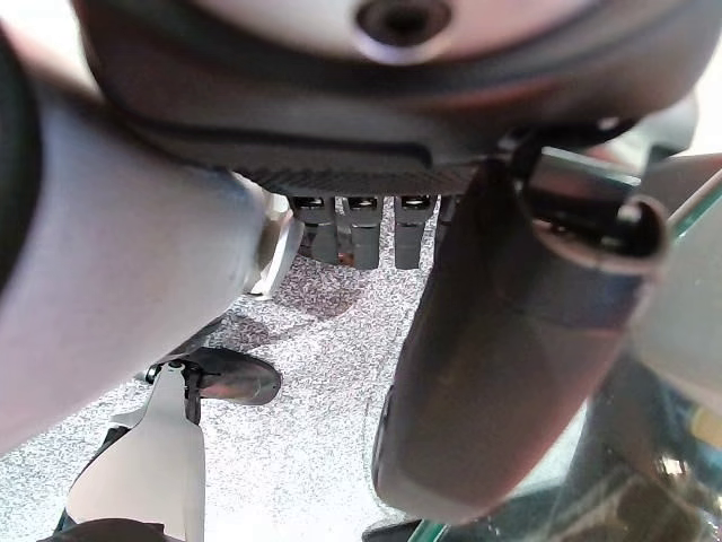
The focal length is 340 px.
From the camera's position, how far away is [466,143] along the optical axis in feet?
0.179

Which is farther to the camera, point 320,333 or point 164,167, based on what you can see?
point 320,333

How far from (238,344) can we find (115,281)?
0.512m

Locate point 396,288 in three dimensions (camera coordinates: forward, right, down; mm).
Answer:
(552, 30, 5)

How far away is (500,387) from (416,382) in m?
0.016

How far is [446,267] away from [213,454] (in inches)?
26.32

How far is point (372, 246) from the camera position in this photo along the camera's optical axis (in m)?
0.148

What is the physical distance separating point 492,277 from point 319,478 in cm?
69.0

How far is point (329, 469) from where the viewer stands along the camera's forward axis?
630 mm

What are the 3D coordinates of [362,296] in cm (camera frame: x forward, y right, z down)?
(54.7, -2.5, 1.8)

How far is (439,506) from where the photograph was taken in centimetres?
8.4

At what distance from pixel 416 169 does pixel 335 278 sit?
0.477 m

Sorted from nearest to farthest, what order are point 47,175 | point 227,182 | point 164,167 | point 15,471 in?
point 47,175
point 164,167
point 227,182
point 15,471

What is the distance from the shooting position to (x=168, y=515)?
23.7 centimetres

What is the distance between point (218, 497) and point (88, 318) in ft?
2.316

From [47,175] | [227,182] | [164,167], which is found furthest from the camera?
[227,182]

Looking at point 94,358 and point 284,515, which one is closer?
point 94,358

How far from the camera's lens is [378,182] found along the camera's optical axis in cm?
7.3

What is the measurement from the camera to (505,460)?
7.2 cm

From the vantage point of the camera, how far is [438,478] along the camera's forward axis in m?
0.079

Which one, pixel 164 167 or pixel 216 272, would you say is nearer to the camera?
pixel 164 167

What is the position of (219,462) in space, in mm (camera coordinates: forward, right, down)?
(594, -275, 306)

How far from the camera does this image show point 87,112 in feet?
0.167
